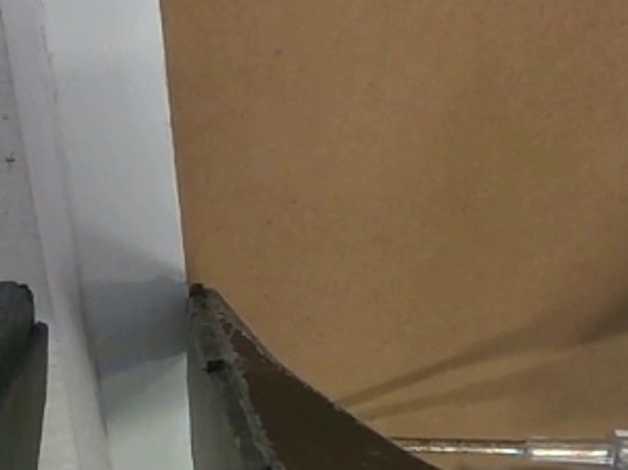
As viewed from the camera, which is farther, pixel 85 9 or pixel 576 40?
pixel 576 40

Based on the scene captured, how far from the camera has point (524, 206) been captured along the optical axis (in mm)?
192

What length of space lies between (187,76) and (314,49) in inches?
0.92

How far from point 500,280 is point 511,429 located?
39 mm

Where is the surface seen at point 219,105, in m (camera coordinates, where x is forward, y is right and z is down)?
(0.153, -0.016, -0.022)

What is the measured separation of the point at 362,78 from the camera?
165mm

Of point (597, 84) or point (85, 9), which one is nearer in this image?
point (85, 9)

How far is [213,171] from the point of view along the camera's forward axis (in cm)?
15.6

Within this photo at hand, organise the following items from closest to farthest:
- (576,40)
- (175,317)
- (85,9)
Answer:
(85,9)
(175,317)
(576,40)

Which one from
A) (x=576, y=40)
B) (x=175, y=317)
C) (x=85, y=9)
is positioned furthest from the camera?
(x=576, y=40)

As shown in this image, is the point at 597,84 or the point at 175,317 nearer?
the point at 175,317

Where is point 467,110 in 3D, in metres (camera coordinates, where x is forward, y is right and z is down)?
(0.178, 0.028, -0.024)

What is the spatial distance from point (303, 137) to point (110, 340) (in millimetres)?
49

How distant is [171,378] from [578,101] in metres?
0.097

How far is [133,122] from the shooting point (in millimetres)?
135

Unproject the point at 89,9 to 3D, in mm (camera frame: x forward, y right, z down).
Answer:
(127, -32, -33)

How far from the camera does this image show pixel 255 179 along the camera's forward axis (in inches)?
6.34

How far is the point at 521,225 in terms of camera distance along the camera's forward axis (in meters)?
0.193

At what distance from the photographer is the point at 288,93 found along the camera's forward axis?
0.158 meters

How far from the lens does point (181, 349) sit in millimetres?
155

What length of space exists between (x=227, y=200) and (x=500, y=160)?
2.25 inches

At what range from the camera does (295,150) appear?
0.163m

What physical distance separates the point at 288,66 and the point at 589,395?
4.44 inches
